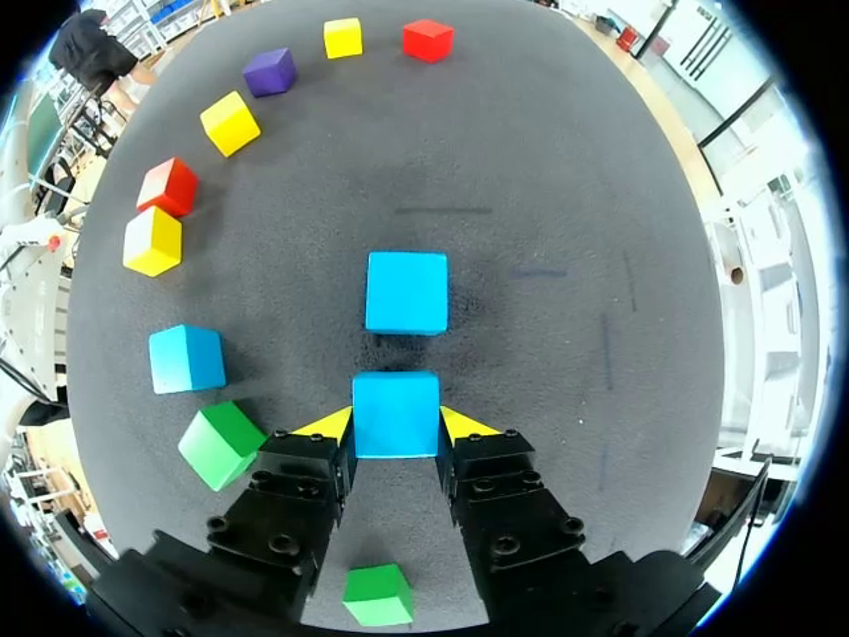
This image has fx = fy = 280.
How wide is the blue cube, so I know how far to open the claw in centimetres? Format: JSON
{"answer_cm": 3.0}
How far back from the lens is the blue cube in centimetres? Format: JSON
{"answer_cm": 9.0}
